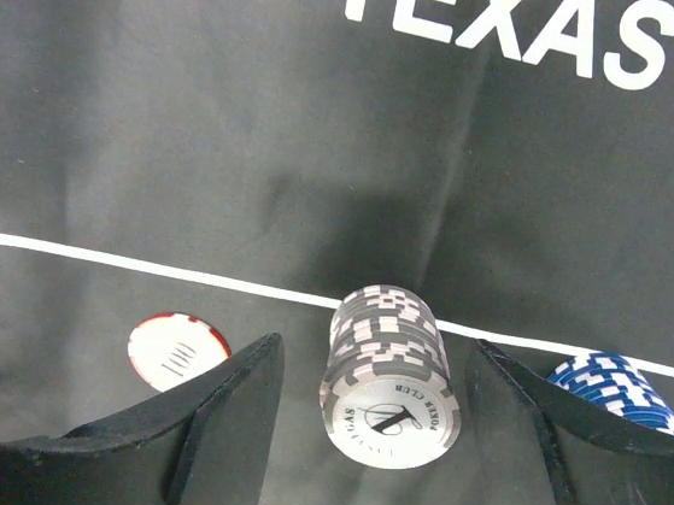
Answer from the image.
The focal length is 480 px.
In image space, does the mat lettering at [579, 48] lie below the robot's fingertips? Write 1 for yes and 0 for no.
0.
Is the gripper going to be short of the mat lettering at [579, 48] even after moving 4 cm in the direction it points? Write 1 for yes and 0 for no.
1
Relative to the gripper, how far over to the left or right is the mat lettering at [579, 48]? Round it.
0.06 m right, approximately.
